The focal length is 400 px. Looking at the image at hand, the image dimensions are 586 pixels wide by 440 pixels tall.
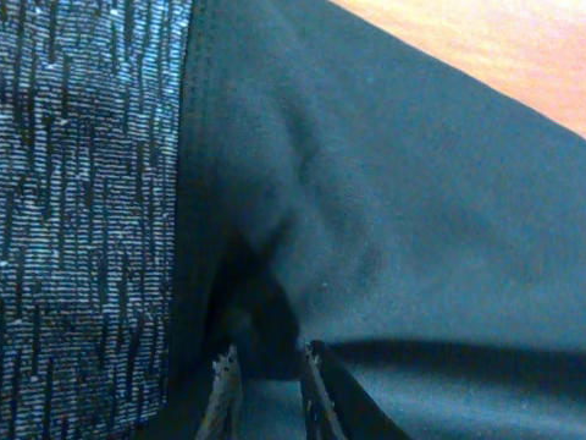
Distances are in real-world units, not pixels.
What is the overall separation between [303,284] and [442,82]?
0.10m

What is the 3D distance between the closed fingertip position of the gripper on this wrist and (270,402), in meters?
0.01

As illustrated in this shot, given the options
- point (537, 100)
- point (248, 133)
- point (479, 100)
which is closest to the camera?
point (248, 133)

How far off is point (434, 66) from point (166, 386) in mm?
136

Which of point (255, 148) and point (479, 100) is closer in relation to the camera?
point (255, 148)

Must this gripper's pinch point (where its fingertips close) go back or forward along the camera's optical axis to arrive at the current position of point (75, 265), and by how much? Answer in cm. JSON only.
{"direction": "back", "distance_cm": 1.9}

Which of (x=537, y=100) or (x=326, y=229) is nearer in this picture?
(x=326, y=229)

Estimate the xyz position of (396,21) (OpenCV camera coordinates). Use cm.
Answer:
(3.6, -7.0, 14.1)

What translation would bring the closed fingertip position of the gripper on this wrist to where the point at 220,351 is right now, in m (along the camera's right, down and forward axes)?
(-0.011, -0.002, 0.000)

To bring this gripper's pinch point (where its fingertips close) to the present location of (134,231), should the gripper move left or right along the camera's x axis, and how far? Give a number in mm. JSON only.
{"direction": "left", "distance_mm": 28}

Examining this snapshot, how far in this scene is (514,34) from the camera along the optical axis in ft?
0.59

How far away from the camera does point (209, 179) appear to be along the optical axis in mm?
95

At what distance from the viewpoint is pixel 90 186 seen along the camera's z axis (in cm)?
7.9

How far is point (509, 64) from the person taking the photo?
17.6cm

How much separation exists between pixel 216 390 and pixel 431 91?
12.2 cm

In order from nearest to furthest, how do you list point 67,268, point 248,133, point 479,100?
1. point 67,268
2. point 248,133
3. point 479,100

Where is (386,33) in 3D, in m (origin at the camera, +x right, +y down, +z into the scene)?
(0.032, -0.064, 0.137)

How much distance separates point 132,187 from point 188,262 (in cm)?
2.1

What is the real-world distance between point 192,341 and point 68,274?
1.20 inches

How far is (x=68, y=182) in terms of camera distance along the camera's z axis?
0.08 meters

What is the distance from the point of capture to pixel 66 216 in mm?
76

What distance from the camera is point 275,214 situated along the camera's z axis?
4.08 inches

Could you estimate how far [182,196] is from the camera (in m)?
0.09

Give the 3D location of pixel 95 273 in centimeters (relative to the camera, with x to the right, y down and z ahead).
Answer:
(-4.0, 1.1, 7.8)

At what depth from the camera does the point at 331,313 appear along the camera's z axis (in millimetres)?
108
